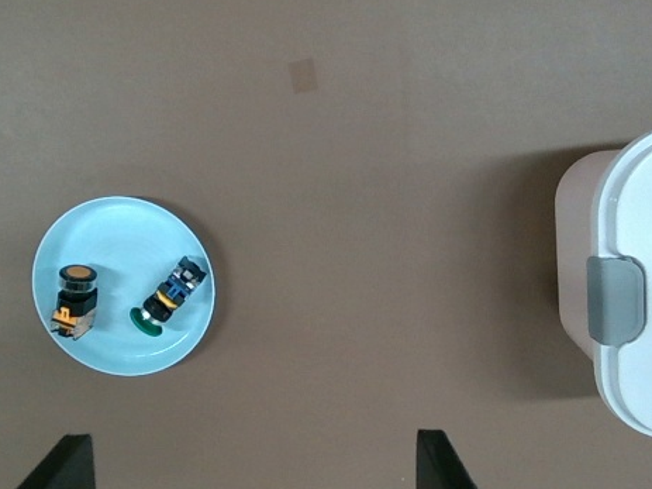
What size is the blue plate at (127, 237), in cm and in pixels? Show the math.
Real span ≈ 18.6 cm
Edges: (33, 286), (214, 286)
Span in pixels = 214 − 33 = 181 px
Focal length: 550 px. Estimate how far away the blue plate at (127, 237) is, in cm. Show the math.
Distance from the camera = focal length × real span / span in pixels = 550 × 18.6 / 181 = 56.5 cm
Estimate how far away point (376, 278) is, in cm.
54.9
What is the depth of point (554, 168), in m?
0.522
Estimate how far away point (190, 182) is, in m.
0.541
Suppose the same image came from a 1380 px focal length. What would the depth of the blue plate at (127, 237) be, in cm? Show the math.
Distance from the camera = focal length × real span / span in pixels = 1380 × 18.6 / 181 = 141.8 cm
